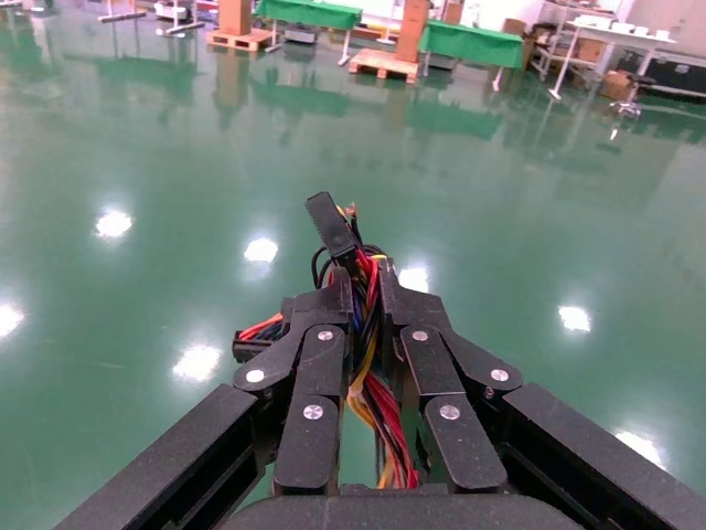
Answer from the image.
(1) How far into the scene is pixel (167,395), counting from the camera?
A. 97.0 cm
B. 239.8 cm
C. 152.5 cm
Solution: C. 152.5 cm
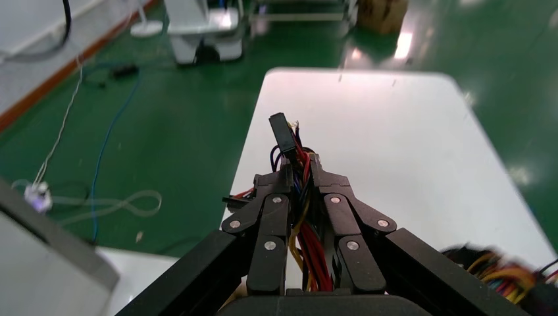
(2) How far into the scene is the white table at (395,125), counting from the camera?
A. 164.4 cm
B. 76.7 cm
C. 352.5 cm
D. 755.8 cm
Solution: B. 76.7 cm
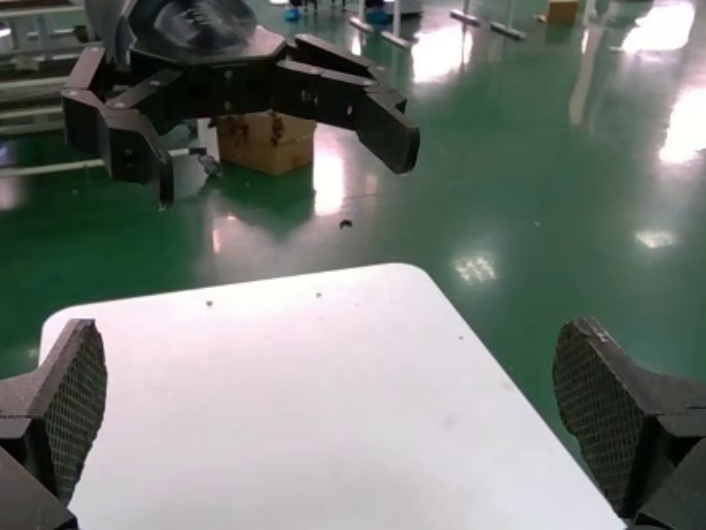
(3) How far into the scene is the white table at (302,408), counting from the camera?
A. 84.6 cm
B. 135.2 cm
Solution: A. 84.6 cm
